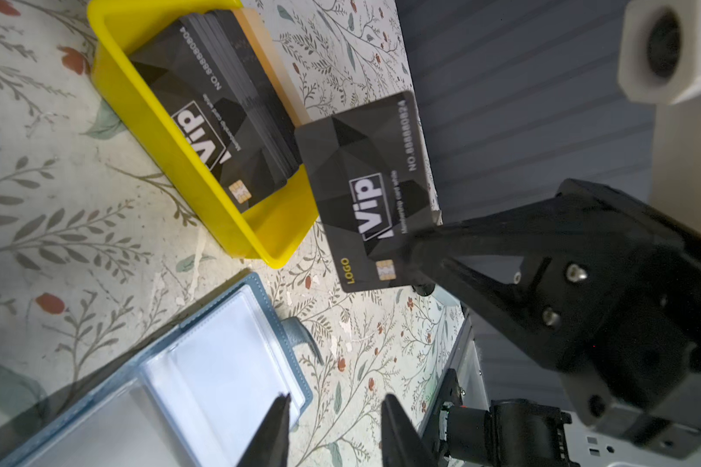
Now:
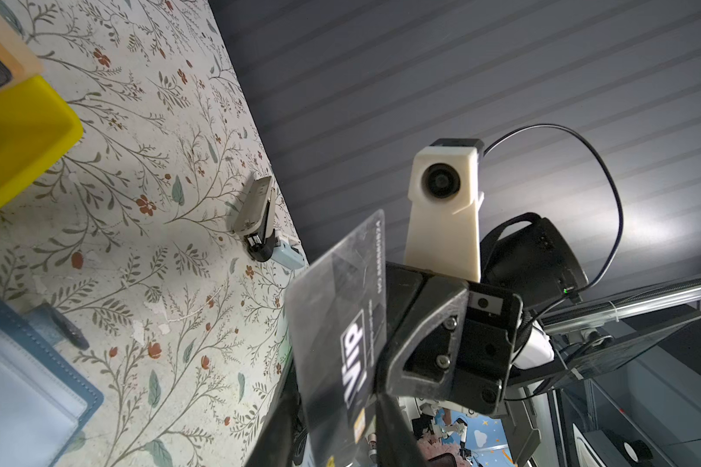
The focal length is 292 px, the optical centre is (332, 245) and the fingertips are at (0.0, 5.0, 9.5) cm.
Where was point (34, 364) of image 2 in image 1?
[284, 360]
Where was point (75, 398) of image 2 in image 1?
[299, 392]
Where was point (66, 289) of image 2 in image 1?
[300, 304]
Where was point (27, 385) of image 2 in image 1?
[279, 374]
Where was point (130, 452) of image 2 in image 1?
[320, 447]
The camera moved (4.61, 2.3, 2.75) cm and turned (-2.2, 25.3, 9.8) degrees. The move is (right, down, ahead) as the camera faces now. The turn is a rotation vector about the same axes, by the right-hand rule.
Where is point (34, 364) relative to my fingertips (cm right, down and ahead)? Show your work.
Match in image 1: (284, 360)
Lens distortion: small
Without the rotation = (284, 360) rotated by (2.2, -25.3, -9.8) degrees = (158, 386)
Shift in x = 158 - 34 = 124 px
Pixels from centre = 158 - 332 = -174 px
Depth = (focal length * move right - pixels from centre * move ahead) / shift = (292 * 4.61 - (-174) * 2.75) / 124 = (1346.12 - (-478.5)) / 124 = 1824.62 / 124 = 14.7 cm
Right of the camera: about -15.1 cm
Down from the camera: about 5.7 cm
Offset = (right, down, depth) - fingertips = (-15.1, 5.7, 14.7) - (0.0, 5.0, 9.5) = (-15.1, 0.7, 5.2) cm
Between the fingers? no
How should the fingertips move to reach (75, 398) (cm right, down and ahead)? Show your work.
Match in image 1: (299, 392)
Lens distortion: small
Without the rotation = (299, 392) rotated by (2.2, -25.3, -9.8) degrees = (185, 414)
Shift in x = 185 - 75 = 110 px
Pixels from centre = 185 - 332 = -147 px
Depth = (focal length * move right - pixels from centre * move ahead) / shift = (292 * 4.61 - (-147) * 2.75) / 110 = (1346.12 - (-404.25)) / 110 = 1750.37 / 110 = 15.9 cm
Right of the camera: about -14.1 cm
Down from the camera: about 7.8 cm
Offset = (right, down, depth) - fingertips = (-14.1, 7.8, 15.9) - (0.0, 5.0, 9.5) = (-14.1, 2.8, 6.4) cm
Between the fingers? no
